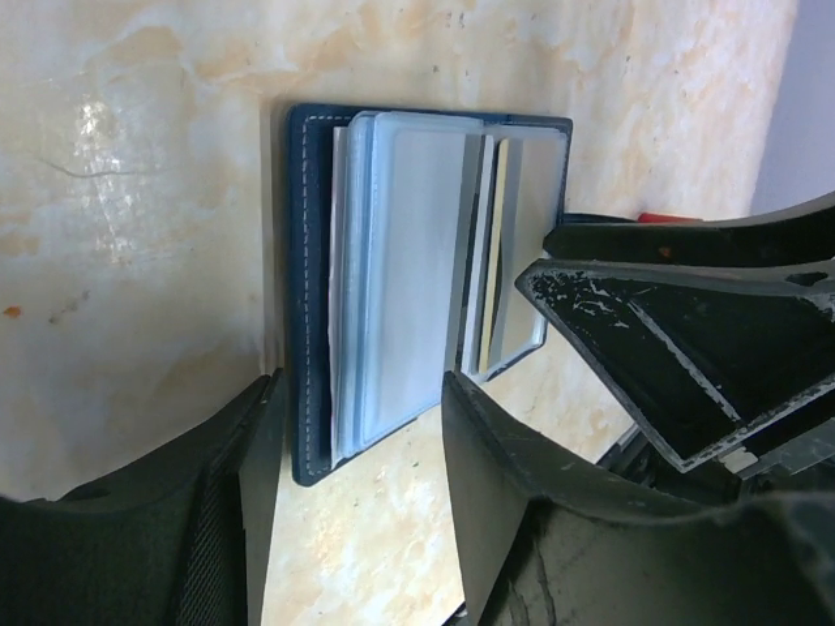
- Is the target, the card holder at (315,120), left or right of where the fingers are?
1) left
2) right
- 1
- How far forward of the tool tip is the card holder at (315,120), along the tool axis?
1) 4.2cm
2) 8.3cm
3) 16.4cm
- 1
